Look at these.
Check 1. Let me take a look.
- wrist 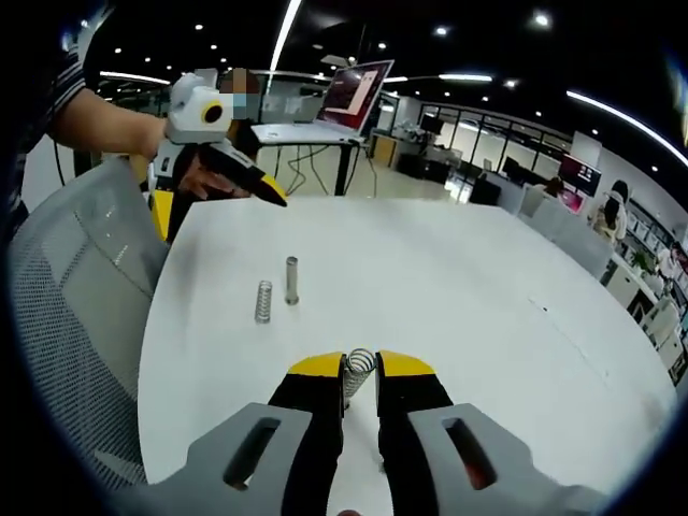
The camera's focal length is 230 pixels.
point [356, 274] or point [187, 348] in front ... Point [187, 348]
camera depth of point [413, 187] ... 3913 mm
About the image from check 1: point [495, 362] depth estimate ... 210 mm
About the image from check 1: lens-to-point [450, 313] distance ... 276 mm
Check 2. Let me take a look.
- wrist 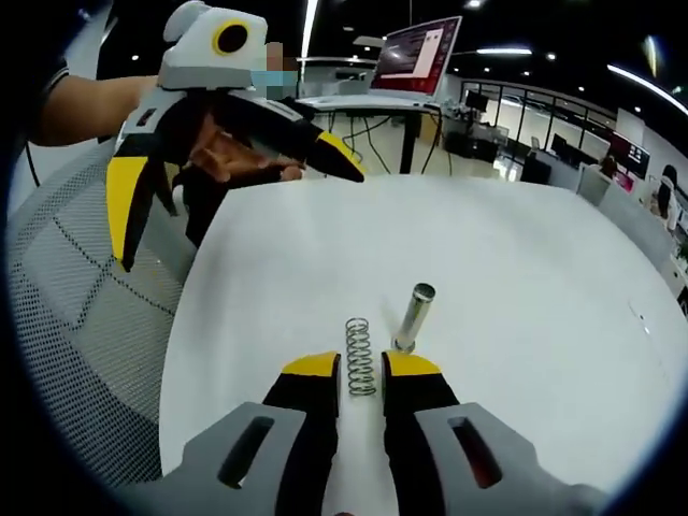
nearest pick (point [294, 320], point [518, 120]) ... Point [294, 320]
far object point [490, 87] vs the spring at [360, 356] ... Point [490, 87]
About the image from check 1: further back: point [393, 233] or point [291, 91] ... Point [291, 91]
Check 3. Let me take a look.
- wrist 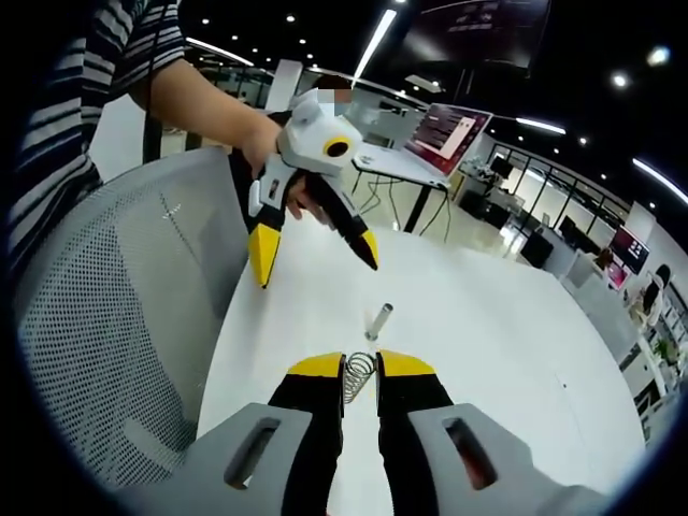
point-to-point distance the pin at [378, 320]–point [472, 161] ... 5442 mm
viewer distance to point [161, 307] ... 165 mm
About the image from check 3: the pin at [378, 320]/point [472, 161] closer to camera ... The pin at [378, 320]
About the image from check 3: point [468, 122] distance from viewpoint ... 498 mm
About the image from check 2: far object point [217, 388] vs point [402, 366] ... Point [217, 388]
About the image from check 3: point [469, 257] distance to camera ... 593 mm
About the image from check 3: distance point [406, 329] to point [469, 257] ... 397 mm
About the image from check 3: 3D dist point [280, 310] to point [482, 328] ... 340 mm
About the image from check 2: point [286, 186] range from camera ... 372 mm
